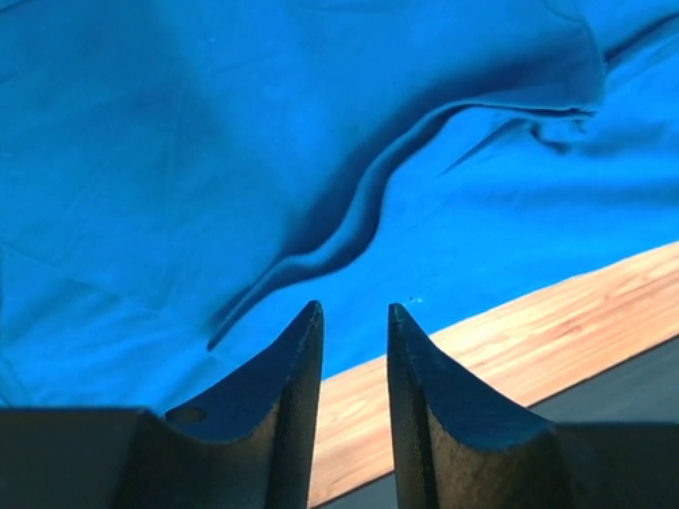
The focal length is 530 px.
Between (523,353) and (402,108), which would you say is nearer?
(402,108)

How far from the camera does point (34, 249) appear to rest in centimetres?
17.4

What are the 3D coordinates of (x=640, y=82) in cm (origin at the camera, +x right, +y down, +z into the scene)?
(11.7, -6.7, 19.8)

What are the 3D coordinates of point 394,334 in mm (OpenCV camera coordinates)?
(14, 20, 131)

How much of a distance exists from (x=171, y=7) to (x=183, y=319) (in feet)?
0.368

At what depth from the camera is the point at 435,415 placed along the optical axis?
0.076 meters

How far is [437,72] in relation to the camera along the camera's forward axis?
0.171 metres

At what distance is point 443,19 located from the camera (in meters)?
0.162

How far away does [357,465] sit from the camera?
0.321 m

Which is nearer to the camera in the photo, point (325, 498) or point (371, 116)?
point (371, 116)

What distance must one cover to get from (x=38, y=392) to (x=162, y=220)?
91mm

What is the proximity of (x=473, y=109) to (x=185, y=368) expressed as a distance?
15.2 centimetres

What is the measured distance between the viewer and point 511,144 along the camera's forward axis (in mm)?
193

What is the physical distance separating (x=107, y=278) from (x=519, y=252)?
168mm

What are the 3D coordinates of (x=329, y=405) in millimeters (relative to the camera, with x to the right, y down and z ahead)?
(-5, 79, 277)

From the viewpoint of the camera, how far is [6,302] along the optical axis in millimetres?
182

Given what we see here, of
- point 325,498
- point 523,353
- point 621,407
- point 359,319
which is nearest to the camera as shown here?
point 359,319

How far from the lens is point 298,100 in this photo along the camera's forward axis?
0.166 metres

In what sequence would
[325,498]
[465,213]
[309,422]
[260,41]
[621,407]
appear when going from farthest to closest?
[621,407]
[325,498]
[465,213]
[260,41]
[309,422]

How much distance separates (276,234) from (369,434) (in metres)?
0.163

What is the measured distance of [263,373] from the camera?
0.095 metres

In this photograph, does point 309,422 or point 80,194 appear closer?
point 309,422

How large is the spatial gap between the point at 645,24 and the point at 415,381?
0.570ft
